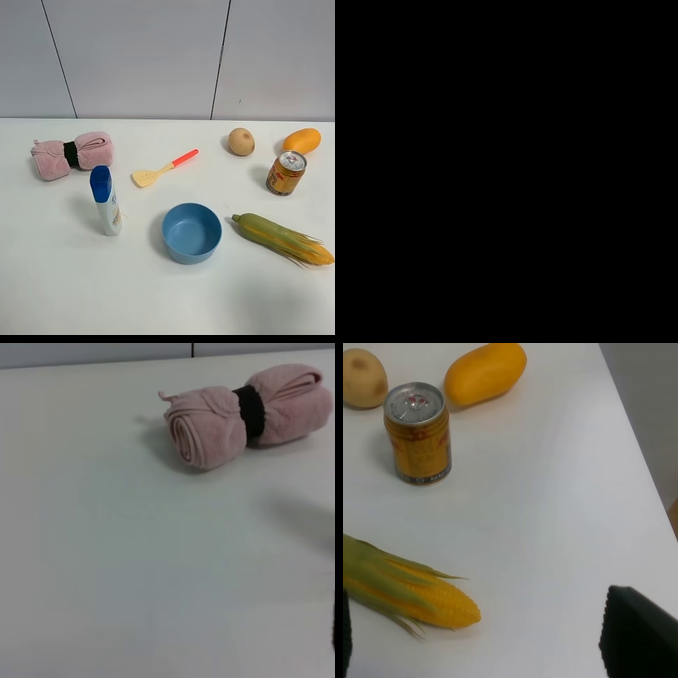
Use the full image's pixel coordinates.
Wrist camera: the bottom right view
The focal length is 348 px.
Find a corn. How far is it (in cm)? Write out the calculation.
Pixel: (380, 577)
Endpoints: (368, 606), (388, 553)
Size in the image = √((388 - 368)² + (606 - 553)²) = 57 px
Physical size ≈ 5.4 cm
Depth = focal length × physical size / size in the image = 348 × 5.4 / 57 = 33.0 cm
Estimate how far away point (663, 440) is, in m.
1.127
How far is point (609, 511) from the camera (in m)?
0.439
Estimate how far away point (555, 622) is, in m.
0.347
